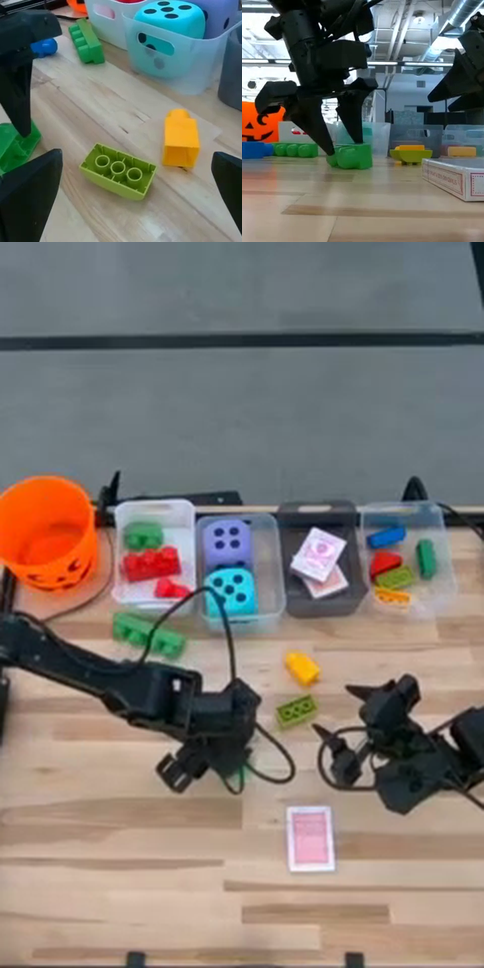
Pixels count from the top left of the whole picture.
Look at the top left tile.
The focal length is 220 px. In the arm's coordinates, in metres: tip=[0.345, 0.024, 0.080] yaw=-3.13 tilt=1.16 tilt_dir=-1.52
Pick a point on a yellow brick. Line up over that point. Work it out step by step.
Yellow brick: at (180, 139)
Where the gripper would land: (142, 231)
Error right in the image ≈ 0.040 m
Error up in the image ≈ 0.070 m
Image right, in the arm's axes = (cos(yaw), sin(yaw)) = (cos(-3.13), sin(-3.13)) = (-1.000, -0.012)
Image up, in the arm's axes = (-sin(yaw), cos(yaw)) = (0.012, -1.000)
Move = error right × image right + error up × image up = 0.040 × (-1.000, -0.012) + 0.070 × (0.012, -1.000) = (-0.039, -0.070) m
New position = tip + move = (0.345, 0.024) + (-0.039, -0.070) = (0.306, -0.046) m
Distance to move = √((-0.039)² + (-0.070)²) = 0.080 m
Already lined up (within 0.02 m)? 0.080 ≥ 0.02, so no
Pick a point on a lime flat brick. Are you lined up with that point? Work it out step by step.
Lime flat brick: at (118, 170)
Where the gripper would land: (142, 231)
Error right in the image ≈ -0.018 m
Error up in the image ≈ 0.048 m
Image right, in the arm's axes = (cos(yaw), sin(yaw)) = (cos(-3.13), sin(-3.13)) = (-1.000, -0.012)
Image up, in the arm's axes = (-sin(yaw), cos(yaw)) = (0.012, -1.000)
Move = error right × image right + error up × image up = -0.018 × (-1.000, -0.012) + 0.048 × (0.012, -1.000) = (0.019, -0.048) m
New position = tip + move = (0.345, 0.024) + (0.019, -0.048) = (0.364, -0.024) m
Distance to move = √(0.019² + (-0.048)²) = 0.052 m
Lined up (within 0.02 m)? 0.052 ≥ 0.02, so no
